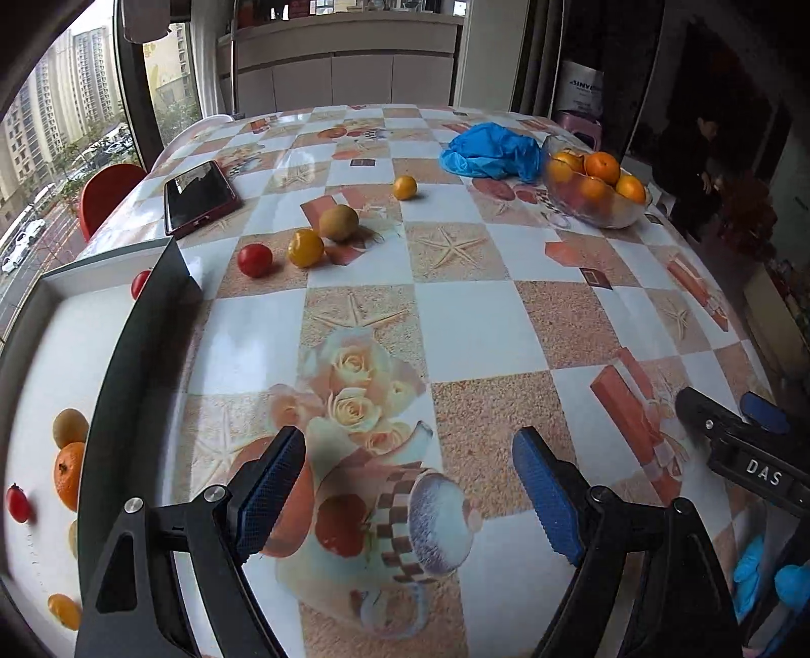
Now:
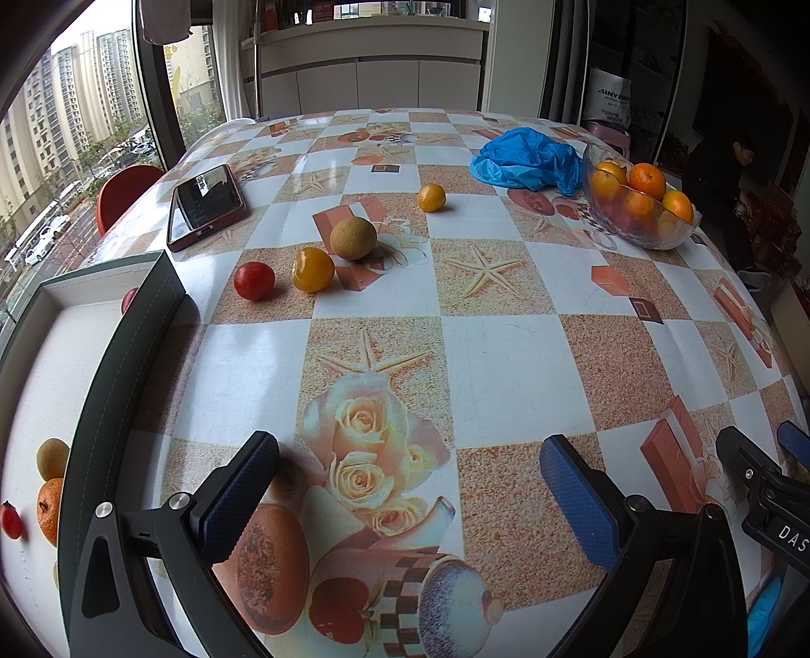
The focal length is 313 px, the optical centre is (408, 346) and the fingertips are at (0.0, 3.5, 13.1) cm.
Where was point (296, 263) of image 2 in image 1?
[292, 242]
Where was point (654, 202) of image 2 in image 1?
[605, 186]
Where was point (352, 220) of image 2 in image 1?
[337, 208]
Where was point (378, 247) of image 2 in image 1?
[359, 230]
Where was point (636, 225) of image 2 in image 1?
[589, 207]
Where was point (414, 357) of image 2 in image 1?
[393, 314]
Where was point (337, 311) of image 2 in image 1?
[328, 281]
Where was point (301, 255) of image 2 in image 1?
[296, 236]
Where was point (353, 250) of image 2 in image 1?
[338, 233]
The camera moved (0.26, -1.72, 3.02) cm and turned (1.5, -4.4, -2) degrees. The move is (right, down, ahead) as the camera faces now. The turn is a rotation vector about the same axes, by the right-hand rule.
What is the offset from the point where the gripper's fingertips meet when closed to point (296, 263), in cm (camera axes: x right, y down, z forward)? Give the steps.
Match in image 1: (292, 242)
Lens distortion: too large to triangulate
Estimated depth ≈ 14.5 cm
Right of the camera ≈ -5.6 cm
Down from the camera ≈ -4.1 cm
Offset = (right, down, depth) − fingertips = (-5.6, -4.1, 14.5) − (0.0, 3.5, 13.1) = (-5.6, -7.6, 1.4) cm
Between the fingers? no
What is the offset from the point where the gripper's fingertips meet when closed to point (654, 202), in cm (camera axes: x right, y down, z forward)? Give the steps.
Match in image 1: (605, 186)
Lens distortion: too large to triangulate
Estimated depth ≈ 15.8 cm
Right of the camera ≈ 18.1 cm
Down from the camera ≈ -10.6 cm
Offset = (right, down, depth) − fingertips = (18.1, -10.6, 15.8) − (0.0, 3.5, 13.1) = (18.1, -14.1, 2.7) cm
Between the fingers? no
